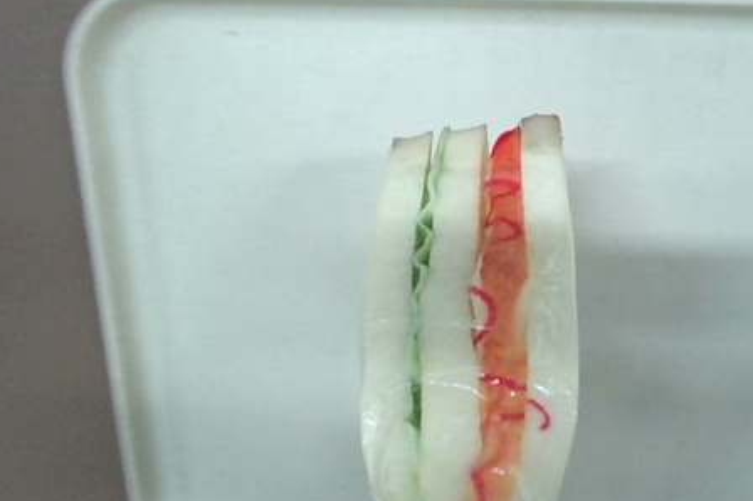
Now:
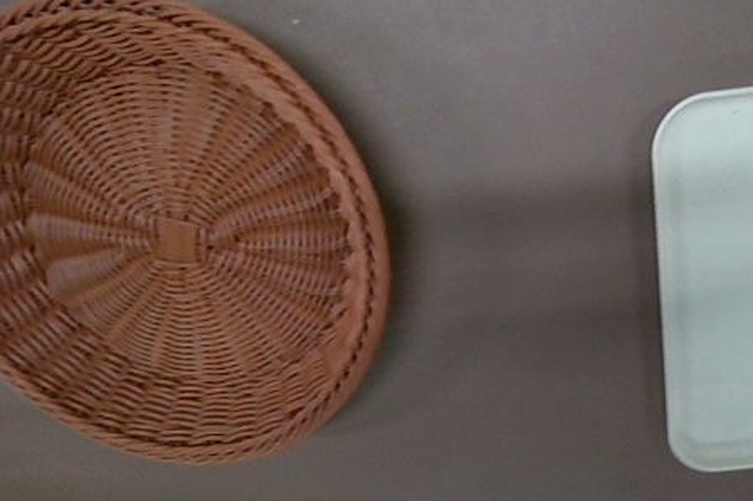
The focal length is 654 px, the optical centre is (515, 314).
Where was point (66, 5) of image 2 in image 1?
out of view
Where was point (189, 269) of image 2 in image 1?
out of view
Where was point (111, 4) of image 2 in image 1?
out of view
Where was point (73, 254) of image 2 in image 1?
out of view
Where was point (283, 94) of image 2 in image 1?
out of view
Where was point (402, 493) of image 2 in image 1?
out of view
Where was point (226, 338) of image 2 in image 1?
out of view
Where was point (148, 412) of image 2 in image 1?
out of view
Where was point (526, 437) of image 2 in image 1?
out of view
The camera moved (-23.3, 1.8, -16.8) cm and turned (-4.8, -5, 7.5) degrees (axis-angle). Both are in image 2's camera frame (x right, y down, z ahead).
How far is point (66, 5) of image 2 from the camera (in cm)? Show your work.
In image 1: out of view, so can't triangulate
Depth ≈ 34.8 cm
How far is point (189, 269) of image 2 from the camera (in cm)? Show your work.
In image 1: out of view, so can't triangulate
Depth ≈ 43.9 cm
